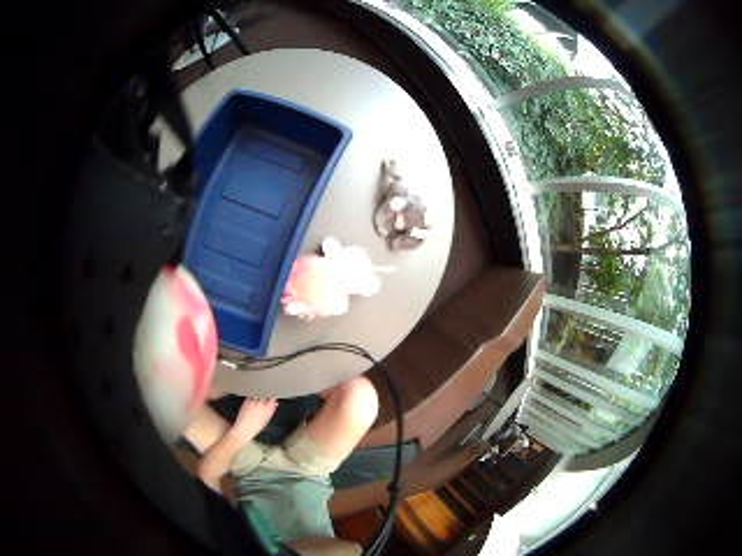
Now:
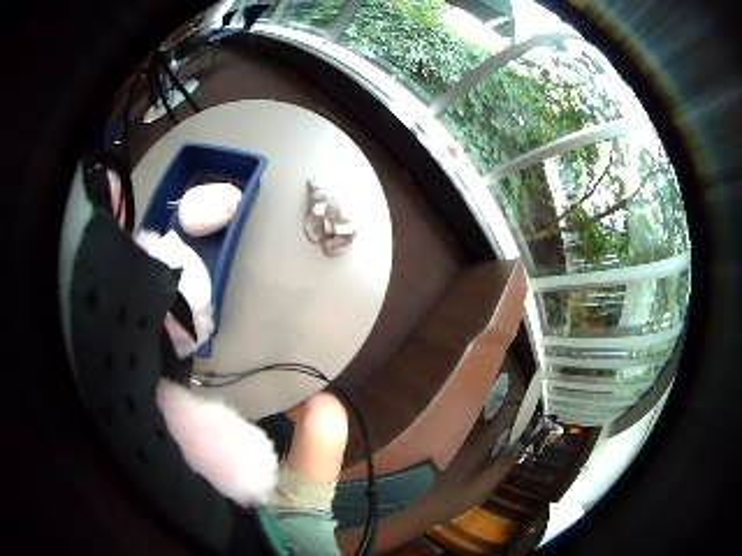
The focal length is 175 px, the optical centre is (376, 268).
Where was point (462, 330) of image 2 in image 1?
[477, 330]
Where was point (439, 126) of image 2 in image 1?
[500, 118]
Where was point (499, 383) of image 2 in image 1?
[489, 381]
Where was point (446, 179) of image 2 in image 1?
[497, 174]
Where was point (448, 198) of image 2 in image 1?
[493, 193]
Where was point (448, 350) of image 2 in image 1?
[460, 346]
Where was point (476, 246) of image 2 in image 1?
[505, 249]
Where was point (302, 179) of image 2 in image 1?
[376, 158]
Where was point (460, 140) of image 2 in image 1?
[516, 139]
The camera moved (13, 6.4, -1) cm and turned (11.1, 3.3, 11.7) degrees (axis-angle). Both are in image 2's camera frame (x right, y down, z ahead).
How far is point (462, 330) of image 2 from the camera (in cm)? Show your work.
Match in image 1: (477, 330)
Lens distortion: too large to triangulate
Depth by eye: about 79.0 cm
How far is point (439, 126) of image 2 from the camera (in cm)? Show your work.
Match in image 1: (500, 118)
Lens distortion: too large to triangulate
Depth by eye: about 105.8 cm
